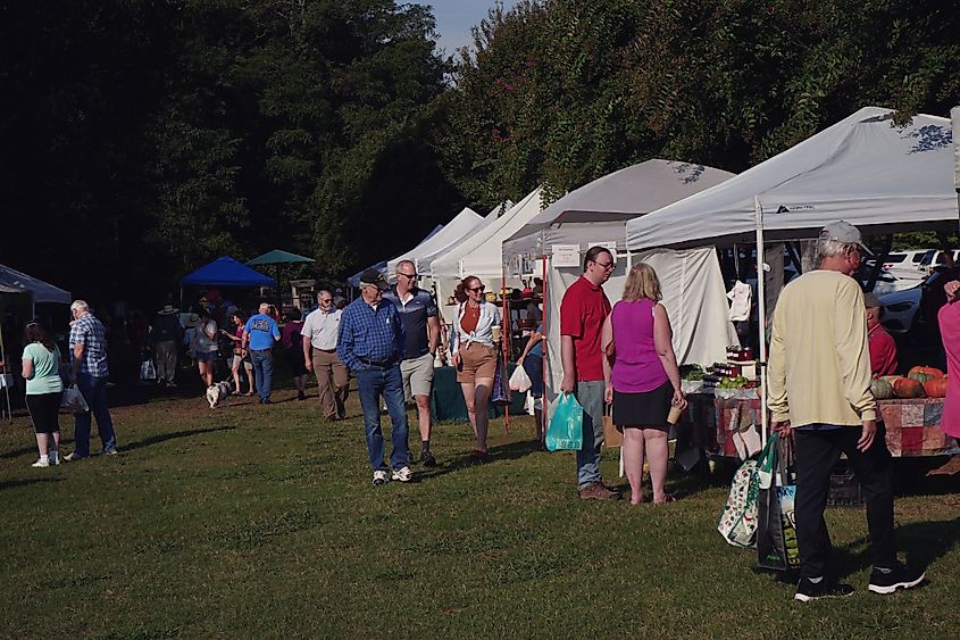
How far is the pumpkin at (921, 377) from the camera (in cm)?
1008.6
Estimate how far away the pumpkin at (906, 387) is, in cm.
972.7
